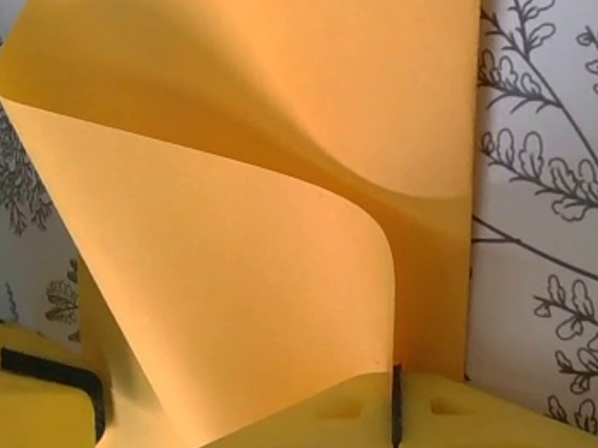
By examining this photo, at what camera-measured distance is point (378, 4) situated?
0.281 ft

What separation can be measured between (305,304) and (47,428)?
0.06 metres

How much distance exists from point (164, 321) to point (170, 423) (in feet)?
0.07

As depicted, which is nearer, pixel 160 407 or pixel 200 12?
pixel 200 12

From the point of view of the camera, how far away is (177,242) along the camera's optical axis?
4.77 inches

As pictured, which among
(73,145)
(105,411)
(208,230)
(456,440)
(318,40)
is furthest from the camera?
(105,411)

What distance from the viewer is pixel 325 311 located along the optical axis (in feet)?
0.33

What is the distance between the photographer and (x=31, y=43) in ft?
0.47

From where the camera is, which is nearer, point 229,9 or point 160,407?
point 229,9

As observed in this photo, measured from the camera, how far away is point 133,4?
0.12 metres

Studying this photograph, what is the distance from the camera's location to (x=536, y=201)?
7.8 centimetres

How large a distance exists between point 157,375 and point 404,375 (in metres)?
0.06

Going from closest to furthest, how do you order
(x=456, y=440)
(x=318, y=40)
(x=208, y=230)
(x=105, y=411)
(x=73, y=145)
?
(x=456, y=440) < (x=318, y=40) < (x=208, y=230) < (x=73, y=145) < (x=105, y=411)

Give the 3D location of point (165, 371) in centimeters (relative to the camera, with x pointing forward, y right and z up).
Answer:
(13.0, -2.4, -2.6)

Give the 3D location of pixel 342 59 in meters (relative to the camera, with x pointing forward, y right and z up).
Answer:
(0.091, 0.006, 0.023)

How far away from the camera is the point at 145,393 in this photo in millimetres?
146

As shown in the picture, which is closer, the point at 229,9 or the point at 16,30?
the point at 229,9

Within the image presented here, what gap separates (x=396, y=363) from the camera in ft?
0.31

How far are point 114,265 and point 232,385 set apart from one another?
3.3 centimetres

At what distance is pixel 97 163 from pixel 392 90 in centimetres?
7.0

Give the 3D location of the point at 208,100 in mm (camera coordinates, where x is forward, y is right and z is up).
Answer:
(112, -15, 21)

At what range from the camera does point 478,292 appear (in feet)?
0.28

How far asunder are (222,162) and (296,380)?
3.7cm
